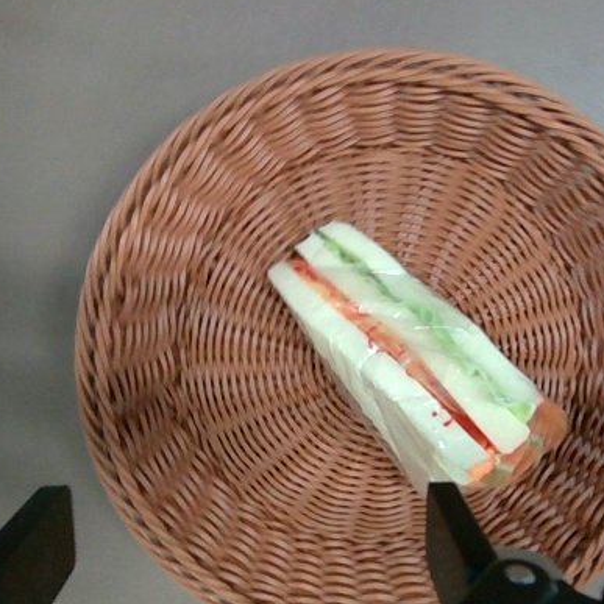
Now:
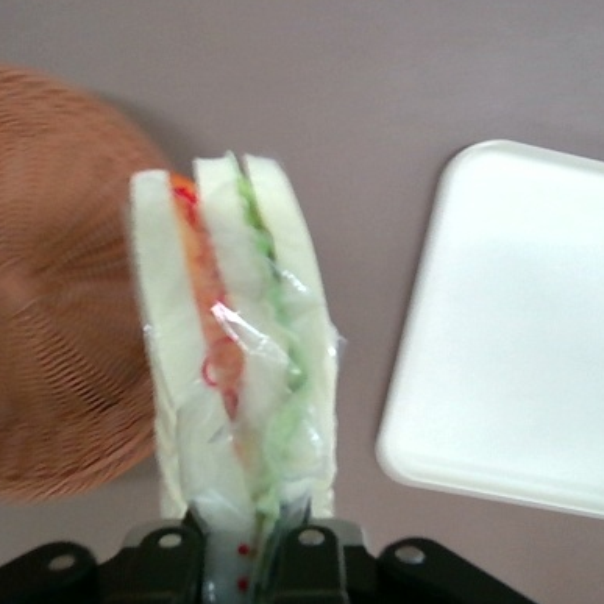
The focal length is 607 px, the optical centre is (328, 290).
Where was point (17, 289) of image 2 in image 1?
hidden
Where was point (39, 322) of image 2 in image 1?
hidden
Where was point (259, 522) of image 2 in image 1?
moved
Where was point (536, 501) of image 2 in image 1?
out of view
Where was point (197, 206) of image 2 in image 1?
moved
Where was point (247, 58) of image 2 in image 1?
out of view
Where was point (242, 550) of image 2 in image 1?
moved
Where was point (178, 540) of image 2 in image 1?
on the gripper
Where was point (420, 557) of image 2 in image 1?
on the gripper
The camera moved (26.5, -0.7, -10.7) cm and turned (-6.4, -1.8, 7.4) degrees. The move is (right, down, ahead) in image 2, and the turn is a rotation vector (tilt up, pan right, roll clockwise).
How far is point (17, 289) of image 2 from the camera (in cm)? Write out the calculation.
Match in image 1: hidden, so can't triangulate
Estimated depth ≈ 43.4 cm
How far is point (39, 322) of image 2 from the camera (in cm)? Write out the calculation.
Match in image 1: hidden, so can't triangulate
Estimated depth ≈ 43.9 cm
